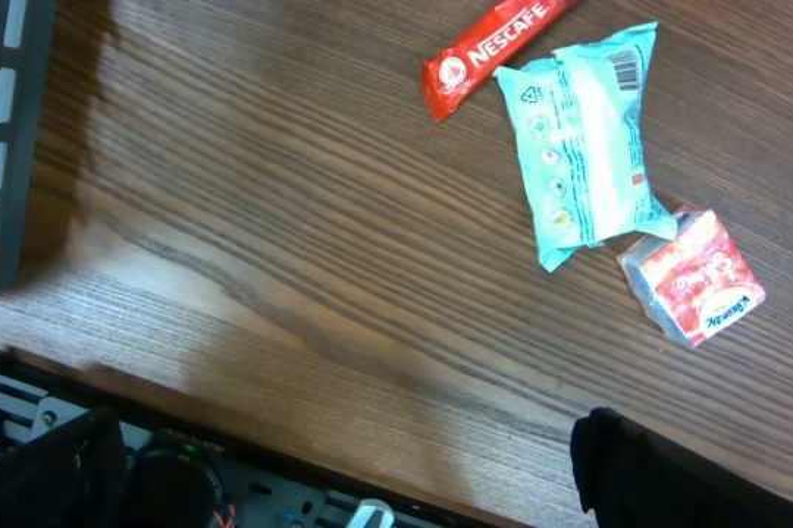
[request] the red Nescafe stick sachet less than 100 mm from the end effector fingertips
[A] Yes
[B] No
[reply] B
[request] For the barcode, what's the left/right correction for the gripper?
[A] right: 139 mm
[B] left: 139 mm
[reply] A
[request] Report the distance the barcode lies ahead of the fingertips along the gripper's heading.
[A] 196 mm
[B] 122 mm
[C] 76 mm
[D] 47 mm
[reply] A
